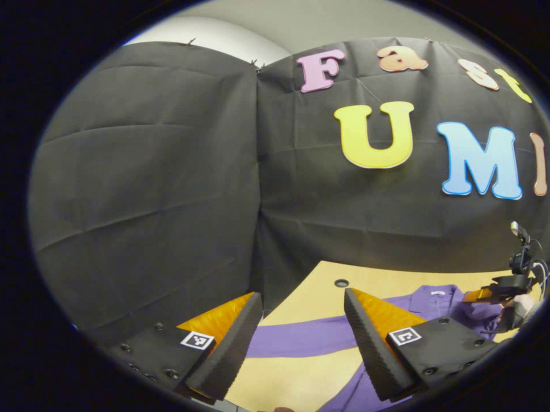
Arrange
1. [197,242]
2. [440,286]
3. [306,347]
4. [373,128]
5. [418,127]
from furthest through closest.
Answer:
[197,242] > [373,128] > [418,127] > [440,286] > [306,347]

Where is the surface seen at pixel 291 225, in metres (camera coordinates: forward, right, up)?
(1.018, 0.090, -0.122)

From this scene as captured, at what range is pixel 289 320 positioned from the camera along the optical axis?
462mm

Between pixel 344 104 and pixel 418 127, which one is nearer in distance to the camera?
pixel 418 127

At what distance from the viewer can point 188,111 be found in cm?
76.8

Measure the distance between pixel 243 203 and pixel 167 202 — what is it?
18.70 inches

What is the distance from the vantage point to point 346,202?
2.606 ft

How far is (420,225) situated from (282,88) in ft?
3.909

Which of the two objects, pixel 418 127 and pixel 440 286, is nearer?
pixel 440 286

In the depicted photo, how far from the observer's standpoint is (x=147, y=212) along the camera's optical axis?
0.646 meters

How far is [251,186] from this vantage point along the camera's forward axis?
1.154 meters

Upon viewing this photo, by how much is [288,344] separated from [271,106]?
53.00 inches

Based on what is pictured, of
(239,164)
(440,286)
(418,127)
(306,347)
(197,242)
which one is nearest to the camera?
(306,347)

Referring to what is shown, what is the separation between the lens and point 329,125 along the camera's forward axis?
81.2 centimetres

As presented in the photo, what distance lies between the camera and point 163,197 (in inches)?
27.96

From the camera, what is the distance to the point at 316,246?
3.021ft

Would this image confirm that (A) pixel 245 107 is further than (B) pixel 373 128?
Yes

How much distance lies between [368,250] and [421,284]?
1.023 feet

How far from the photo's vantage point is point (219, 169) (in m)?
0.959

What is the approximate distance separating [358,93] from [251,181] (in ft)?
2.815

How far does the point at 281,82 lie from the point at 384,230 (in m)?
1.206

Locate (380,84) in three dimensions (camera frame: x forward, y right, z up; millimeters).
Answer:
(593, 483, 692)

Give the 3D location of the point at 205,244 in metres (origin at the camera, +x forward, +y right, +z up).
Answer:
(0.875, -0.357, -0.216)
